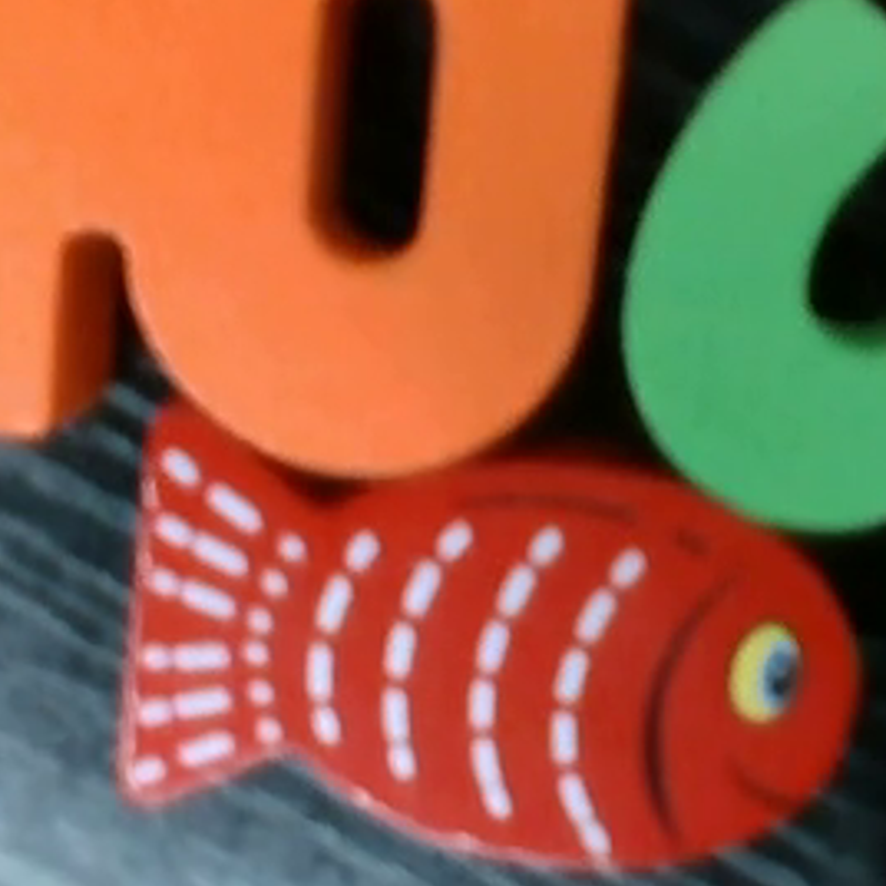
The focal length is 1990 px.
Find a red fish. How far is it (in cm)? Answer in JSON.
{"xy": [484, 659], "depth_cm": 11.0}
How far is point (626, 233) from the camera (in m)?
0.115
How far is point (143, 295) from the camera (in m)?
0.106
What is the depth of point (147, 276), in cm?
10.6
